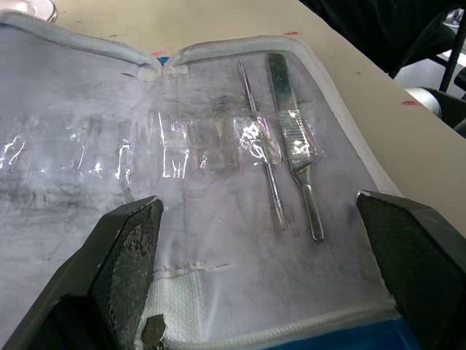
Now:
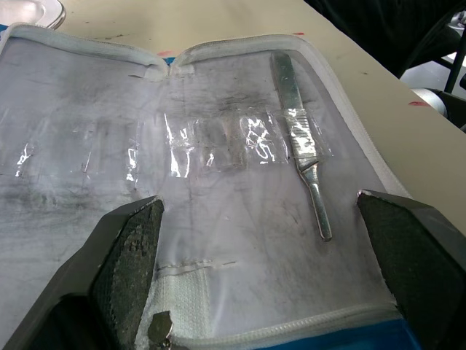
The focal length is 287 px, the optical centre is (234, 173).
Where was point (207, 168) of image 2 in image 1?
[201, 170]
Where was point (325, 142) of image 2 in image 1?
[318, 143]
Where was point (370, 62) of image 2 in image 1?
[364, 62]
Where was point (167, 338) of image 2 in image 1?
[161, 341]
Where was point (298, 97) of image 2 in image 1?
[293, 97]
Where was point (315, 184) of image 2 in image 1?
[308, 185]
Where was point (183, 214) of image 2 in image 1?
[176, 216]
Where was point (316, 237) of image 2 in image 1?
[309, 238]
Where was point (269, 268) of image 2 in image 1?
[262, 270]
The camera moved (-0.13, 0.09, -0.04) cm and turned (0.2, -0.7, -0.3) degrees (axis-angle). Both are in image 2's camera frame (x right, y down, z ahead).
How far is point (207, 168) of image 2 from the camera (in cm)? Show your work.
Match in image 1: (201, 170)
Lens distortion: small
Corrected for the turn = (201, 170) rotated by (-0.2, 0.7, 0.3) degrees = (205, 171)
Disparity in y = 171 - 168 = 3 px, too small to triangulate
Estimated depth ≈ 11.5 cm
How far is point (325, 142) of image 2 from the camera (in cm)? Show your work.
Match in image 1: (318, 143)
Lens distortion: small
Corrected for the turn = (318, 143) rotated by (-0.2, 0.7, 0.3) degrees = (322, 144)
Disparity in x = 322 - 325 = -3 px, too small to triangulate
Estimated depth ≈ 12.3 cm
